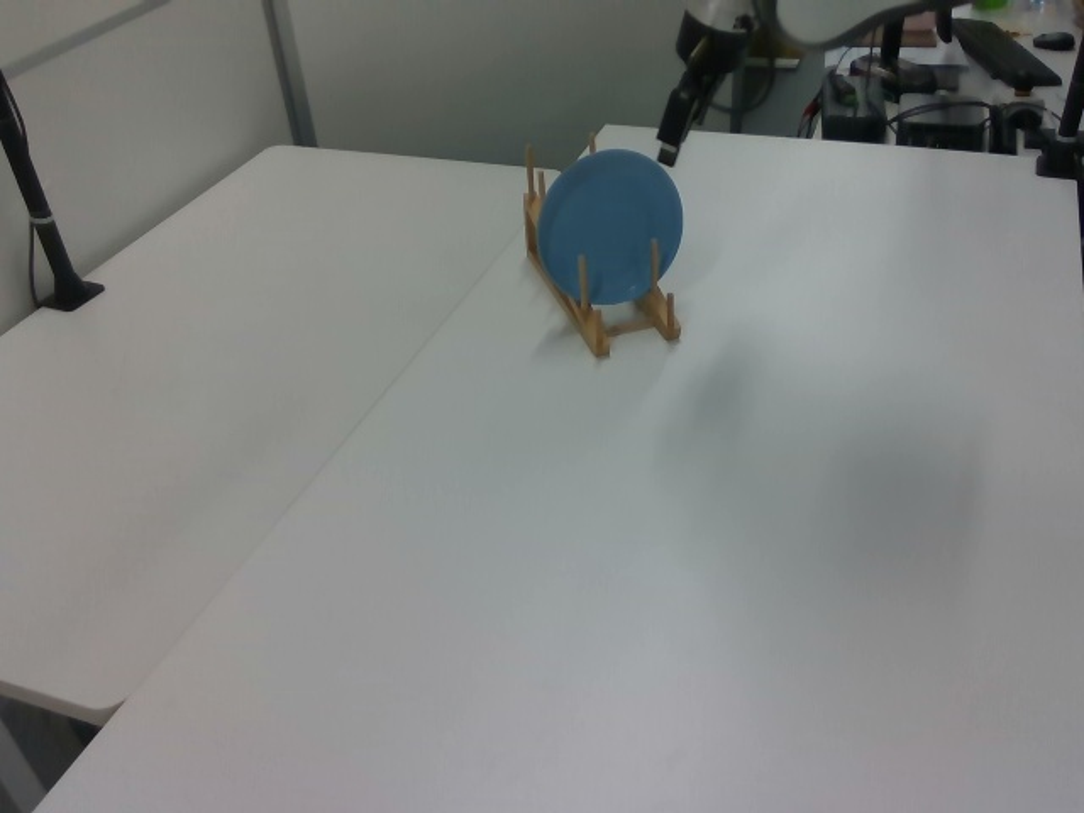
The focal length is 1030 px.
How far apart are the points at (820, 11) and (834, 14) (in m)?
0.012
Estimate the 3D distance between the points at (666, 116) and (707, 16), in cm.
11.0
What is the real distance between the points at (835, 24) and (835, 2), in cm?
2.0
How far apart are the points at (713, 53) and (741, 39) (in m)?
0.029
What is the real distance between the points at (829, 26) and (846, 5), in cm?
2.1
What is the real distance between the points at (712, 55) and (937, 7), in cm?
24.7
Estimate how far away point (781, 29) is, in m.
0.909
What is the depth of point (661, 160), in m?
1.150
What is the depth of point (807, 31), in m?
0.894
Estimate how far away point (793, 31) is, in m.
0.900
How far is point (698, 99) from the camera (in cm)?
109.9
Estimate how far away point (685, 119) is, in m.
1.079
